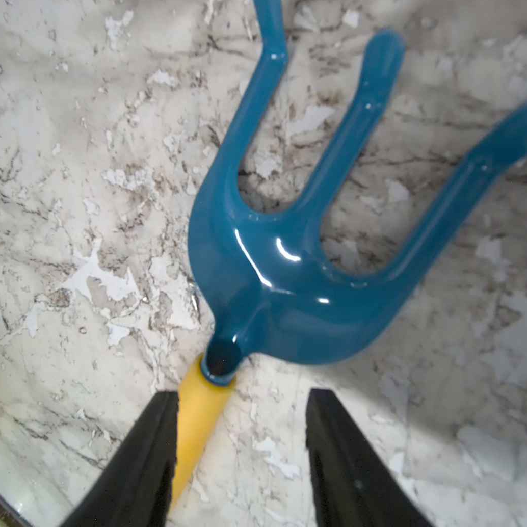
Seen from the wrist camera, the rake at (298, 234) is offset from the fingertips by 2 cm right.
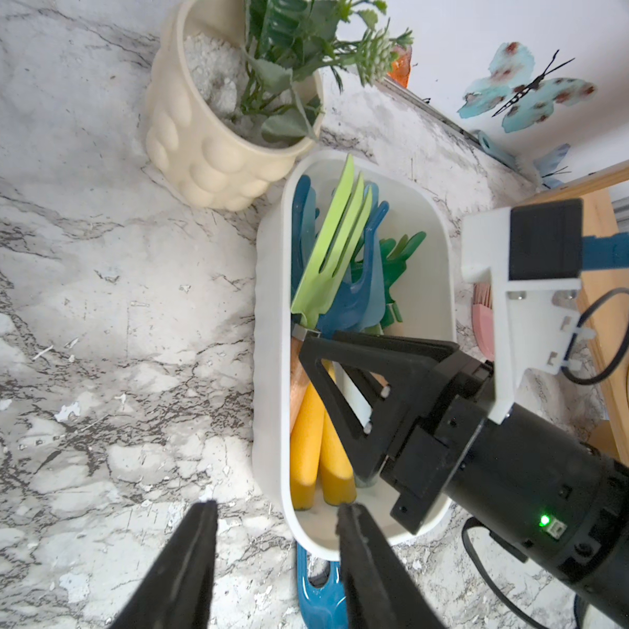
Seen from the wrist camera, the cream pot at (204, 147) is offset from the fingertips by 4 cm left.
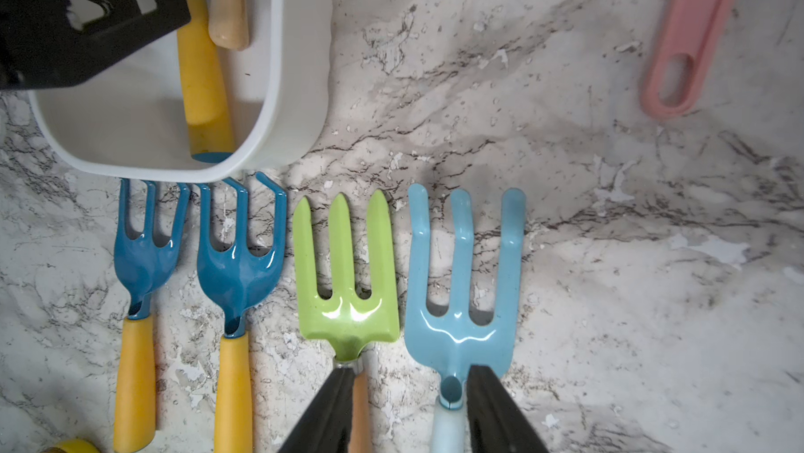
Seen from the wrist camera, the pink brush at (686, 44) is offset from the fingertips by 13 cm right.
